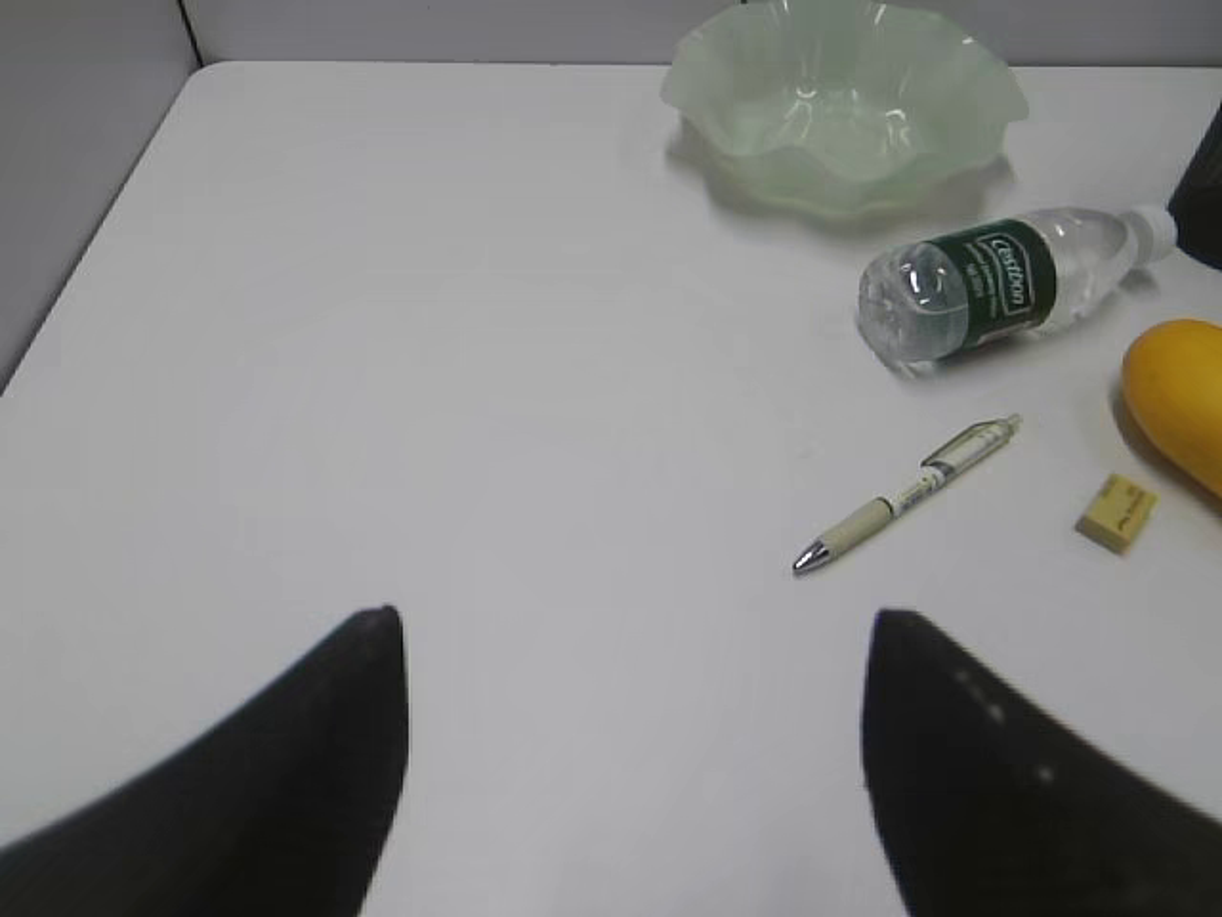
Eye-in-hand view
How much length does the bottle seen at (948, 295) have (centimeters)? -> Best guess, 17.8cm.
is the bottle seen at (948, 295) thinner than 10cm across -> Yes
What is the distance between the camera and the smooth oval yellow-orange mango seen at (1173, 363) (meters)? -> That's 0.430m.
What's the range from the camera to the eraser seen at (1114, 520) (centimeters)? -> Approximately 41.0cm.
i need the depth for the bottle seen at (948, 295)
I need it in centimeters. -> The bottle seen at (948, 295) sits about 45.3cm away.
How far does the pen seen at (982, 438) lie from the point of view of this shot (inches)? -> Maybe 17.5in.
